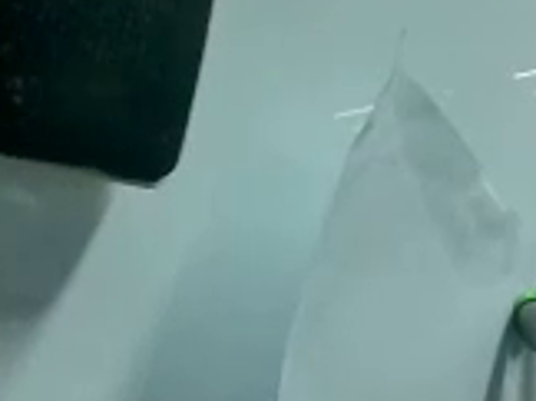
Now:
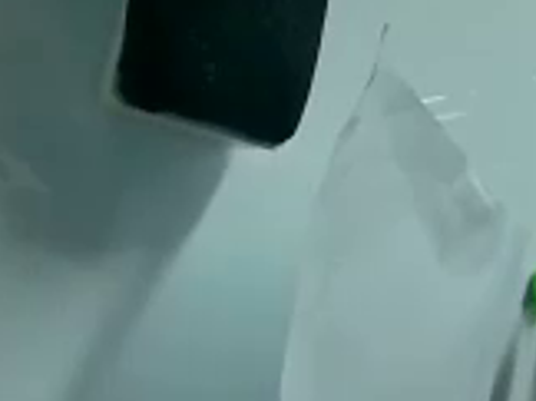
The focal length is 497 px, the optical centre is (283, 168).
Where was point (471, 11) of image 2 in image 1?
out of view
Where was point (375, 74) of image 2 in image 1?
[306, 75]
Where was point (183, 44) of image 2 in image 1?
out of view
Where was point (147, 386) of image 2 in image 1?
out of view
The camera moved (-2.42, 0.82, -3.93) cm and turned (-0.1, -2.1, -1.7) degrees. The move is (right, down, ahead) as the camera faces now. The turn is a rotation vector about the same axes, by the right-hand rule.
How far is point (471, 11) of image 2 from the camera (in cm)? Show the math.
In image 1: out of view, so can't triangulate
Depth by eye ≈ 26.1 cm
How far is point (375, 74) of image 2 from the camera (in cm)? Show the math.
In image 1: (306, 75)
Lens distortion: small
Corrected for the turn = (306, 75) rotated by (0.1, 2.1, 1.7) degrees = (327, 75)
Disparity in x = 327 - 375 = -48 px
Pixels from centre = 327 - 283 = 44 px
Depth = (focal length * move right - pixels from centre * move ahead) / disparity = (497 * (-2.42) - 44 * (-3.93)) / (-48) = (-1202.74 - (-172.92)) / (-48) = -1029.82 / (-48) = 21.5 cm
